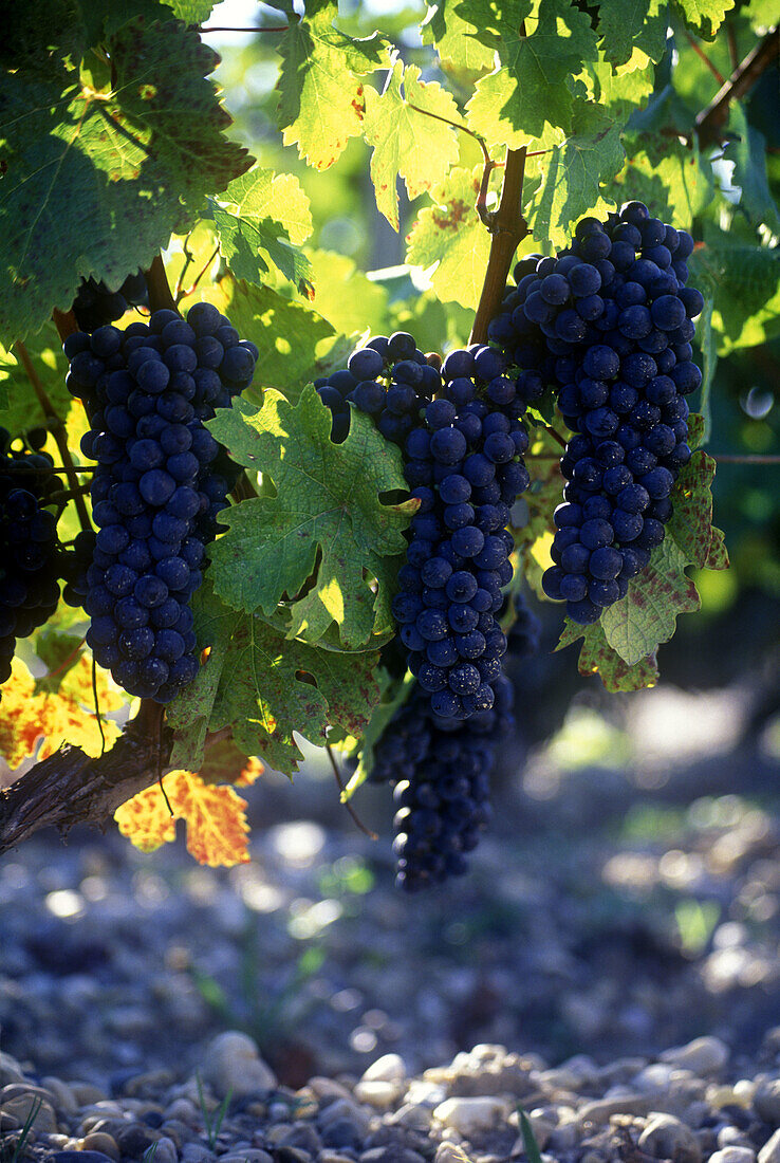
the vine branch at 502,244 width, estimated: 0.4 inches.
the bunch of purple grape at 608,391 long side: 6.4 inches.
est. distance the white pebble at 472,1113 to the vine branch at 502,244: 17.6 inches.
the white pebble at 472,1113 actual length: 1.6 inches.
the green grape leaf at 311,520 real width: 4.2 inches.
